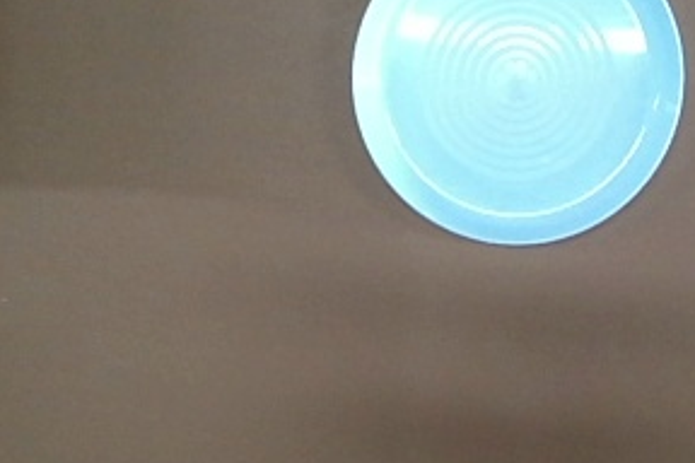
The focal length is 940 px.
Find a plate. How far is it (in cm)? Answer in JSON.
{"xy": [520, 54], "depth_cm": 53.5}
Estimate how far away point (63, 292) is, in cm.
57.9
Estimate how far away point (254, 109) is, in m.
0.56
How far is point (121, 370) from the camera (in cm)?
58.4
